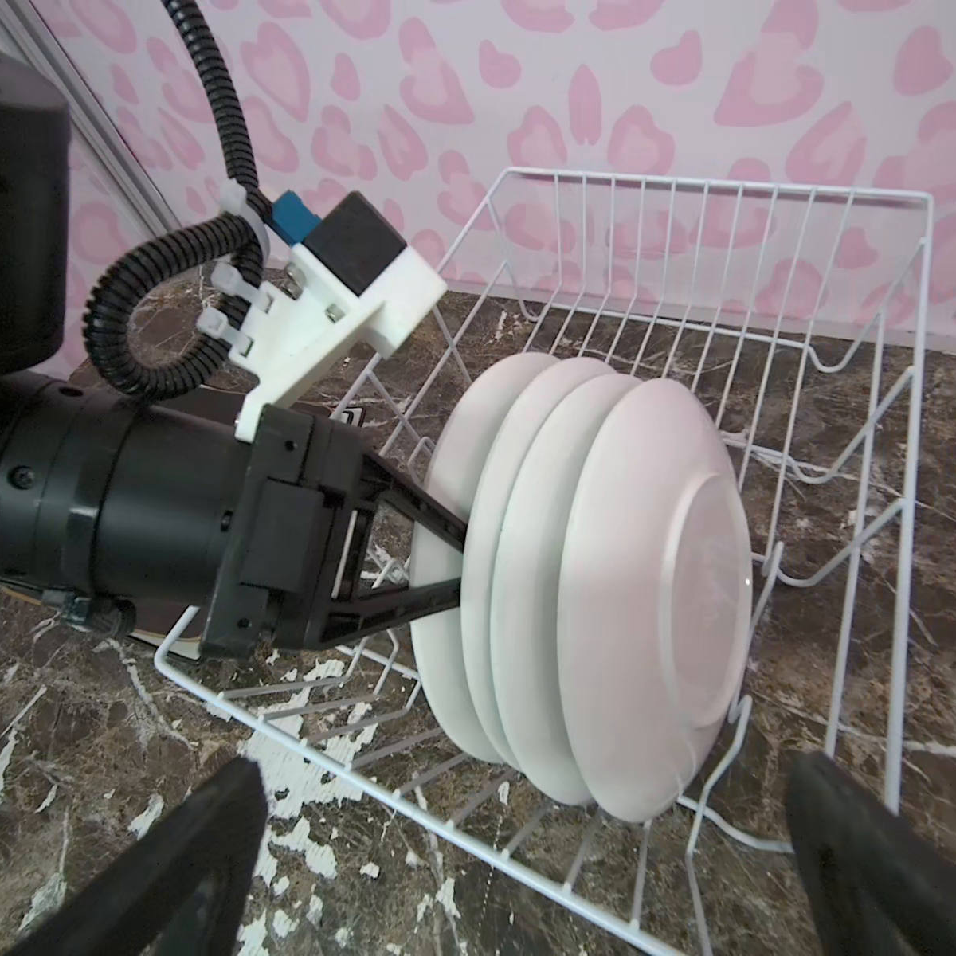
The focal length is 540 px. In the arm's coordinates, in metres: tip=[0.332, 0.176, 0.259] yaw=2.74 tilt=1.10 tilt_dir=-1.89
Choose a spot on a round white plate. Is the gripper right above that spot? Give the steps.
Round white plate: at (656, 579)
Going straight down, the gripper lands at: (595, 859)
Gap right in the picture ≈ 0.040 m
Gap up in the picture ≈ 0.080 m
Picture right, in the arm's axes = (cos(yaw), sin(yaw)) = (cos(2.74), sin(2.74)) = (-0.920, 0.391)
Picture up, in the arm's axes = (-sin(yaw), cos(yaw)) = (-0.391, -0.920)
Move = gap right * picture right + gap up * picture up = 0.040 * (-0.920, 0.391) + 0.080 * (-0.391, -0.920) = (-0.068, -0.058) m
Goal = tip + move = (0.332, 0.176) + (-0.068, -0.058) = (0.264, 0.118) m
Distance to move = sqrt((-0.068)^2 + (-0.058)^2) = 0.089 m
Lined up (within 0.02 m)? 0.089 >= 0.02, so no
